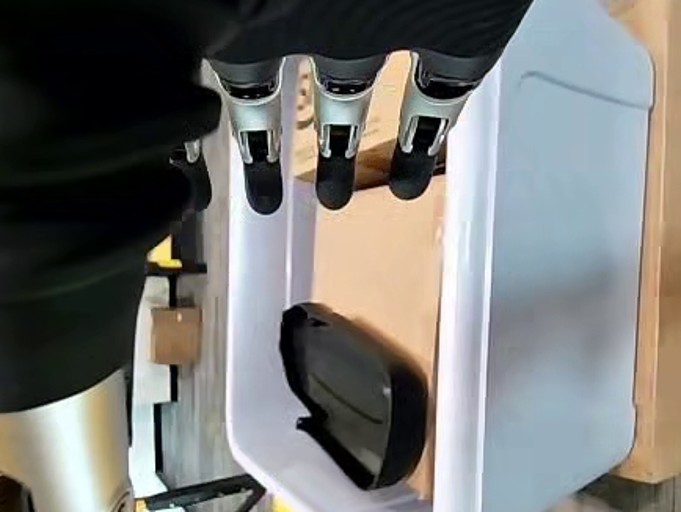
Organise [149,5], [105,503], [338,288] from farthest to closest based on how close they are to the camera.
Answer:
[338,288] > [105,503] > [149,5]

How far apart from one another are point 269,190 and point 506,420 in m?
0.223

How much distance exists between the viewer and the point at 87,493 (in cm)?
7.5

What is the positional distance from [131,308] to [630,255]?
427 millimetres

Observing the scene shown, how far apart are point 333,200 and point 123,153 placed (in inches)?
5.27

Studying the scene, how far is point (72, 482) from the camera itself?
0.072 meters

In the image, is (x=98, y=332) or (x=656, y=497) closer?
(x=98, y=332)

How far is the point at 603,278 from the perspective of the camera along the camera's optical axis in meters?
0.383

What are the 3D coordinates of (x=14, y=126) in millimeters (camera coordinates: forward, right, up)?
(44, -30, 12)

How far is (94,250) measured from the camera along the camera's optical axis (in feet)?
0.178

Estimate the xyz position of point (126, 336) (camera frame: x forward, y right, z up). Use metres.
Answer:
(0.069, -0.031, -0.012)

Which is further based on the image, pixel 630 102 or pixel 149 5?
pixel 630 102

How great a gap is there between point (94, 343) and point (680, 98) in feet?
1.630

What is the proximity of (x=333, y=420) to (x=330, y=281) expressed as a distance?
141mm

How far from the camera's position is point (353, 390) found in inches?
17.97

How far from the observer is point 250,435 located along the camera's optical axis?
0.535 metres

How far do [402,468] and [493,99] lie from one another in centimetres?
30.6

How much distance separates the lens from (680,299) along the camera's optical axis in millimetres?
429

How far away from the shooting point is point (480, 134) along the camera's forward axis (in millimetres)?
261

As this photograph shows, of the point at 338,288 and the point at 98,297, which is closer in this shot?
the point at 98,297

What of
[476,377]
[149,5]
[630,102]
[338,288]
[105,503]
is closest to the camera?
[149,5]

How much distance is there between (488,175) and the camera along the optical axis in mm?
264

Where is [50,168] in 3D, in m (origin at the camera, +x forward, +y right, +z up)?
(0.048, -0.029, 0.009)
